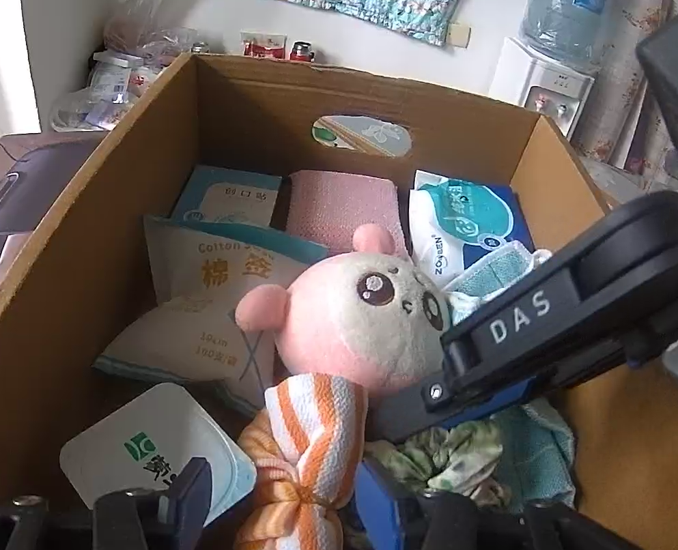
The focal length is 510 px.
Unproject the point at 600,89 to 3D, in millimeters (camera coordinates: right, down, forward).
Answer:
(988, -725, 1669)

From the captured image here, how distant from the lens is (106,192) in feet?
0.814

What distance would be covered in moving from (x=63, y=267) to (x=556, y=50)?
1728mm

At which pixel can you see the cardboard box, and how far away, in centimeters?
(60, 266), 20.3 centimeters

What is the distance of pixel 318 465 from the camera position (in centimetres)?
18.9

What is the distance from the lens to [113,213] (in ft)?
0.845

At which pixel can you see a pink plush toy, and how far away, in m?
[361,314], 0.231 m

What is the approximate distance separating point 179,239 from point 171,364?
3.29 inches

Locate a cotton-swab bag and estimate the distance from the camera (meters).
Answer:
(209, 301), 0.274 meters

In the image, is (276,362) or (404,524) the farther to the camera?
(276,362)

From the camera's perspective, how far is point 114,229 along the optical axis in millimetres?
260

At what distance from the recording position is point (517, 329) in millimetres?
142

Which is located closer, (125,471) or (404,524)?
(404,524)

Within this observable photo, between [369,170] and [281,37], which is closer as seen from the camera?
[369,170]

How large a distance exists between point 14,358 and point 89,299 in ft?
0.227

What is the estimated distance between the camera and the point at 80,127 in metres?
1.392

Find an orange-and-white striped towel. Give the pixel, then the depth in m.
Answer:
(298,486), 0.189 m

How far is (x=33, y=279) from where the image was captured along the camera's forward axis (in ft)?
0.588

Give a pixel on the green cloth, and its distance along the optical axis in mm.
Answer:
(450, 458), 206 mm

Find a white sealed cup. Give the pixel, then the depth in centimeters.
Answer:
(136, 451), 18.9 centimeters

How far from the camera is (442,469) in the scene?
20.4 centimetres

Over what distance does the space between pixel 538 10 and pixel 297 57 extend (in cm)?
85.0

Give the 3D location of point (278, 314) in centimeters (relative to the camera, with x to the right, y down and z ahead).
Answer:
(-2.9, 1.9, 24.6)
